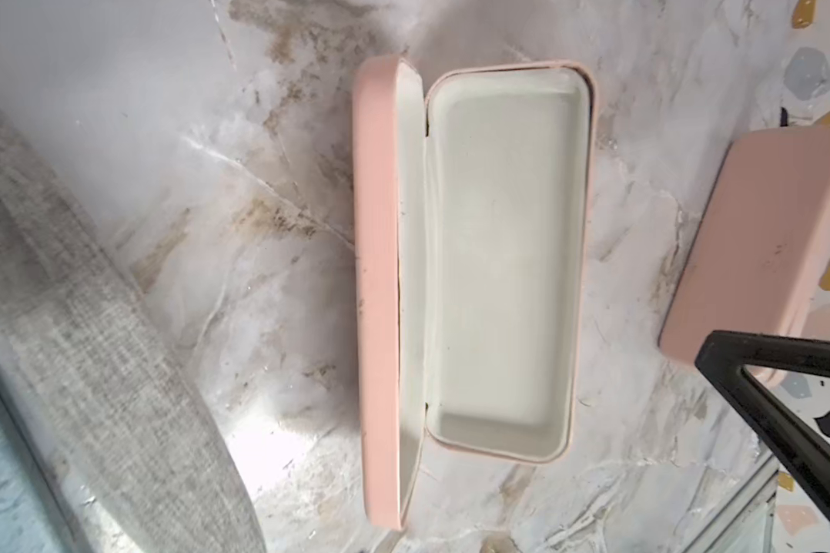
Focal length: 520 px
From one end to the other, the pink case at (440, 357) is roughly 16cm.
